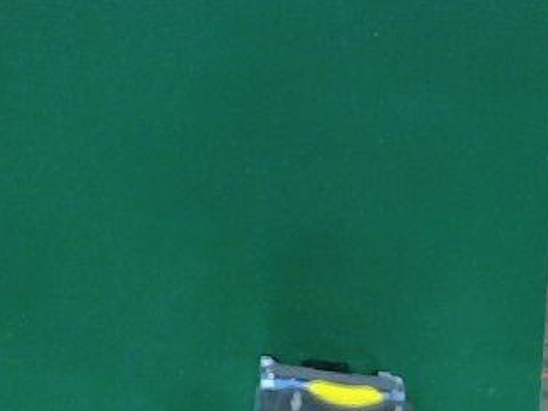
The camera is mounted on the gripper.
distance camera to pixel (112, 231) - 0.17 m.
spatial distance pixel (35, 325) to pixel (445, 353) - 0.09 m.
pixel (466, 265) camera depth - 0.17 m.
